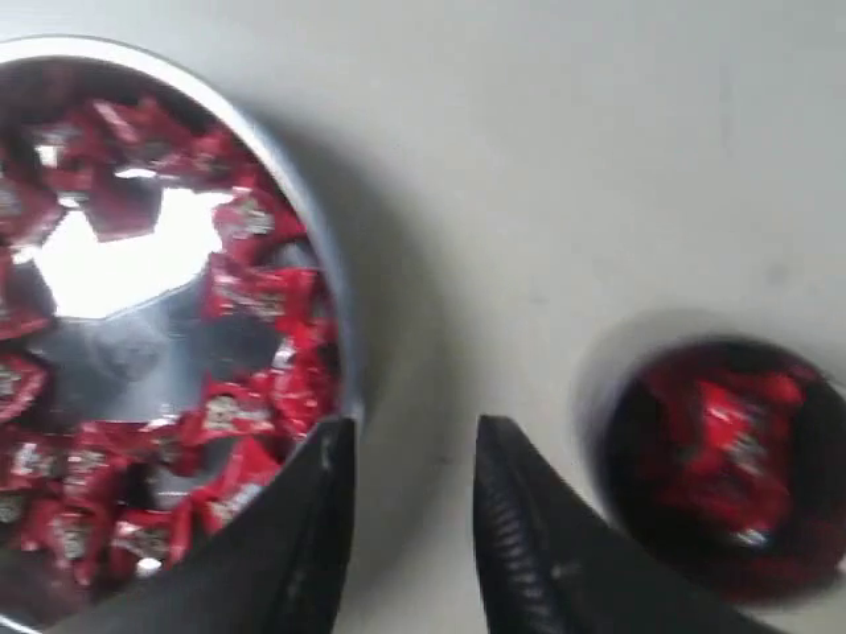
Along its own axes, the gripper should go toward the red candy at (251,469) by 0.06 m left and 0.08 m down.
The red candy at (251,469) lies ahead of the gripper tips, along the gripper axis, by 0.11 m.
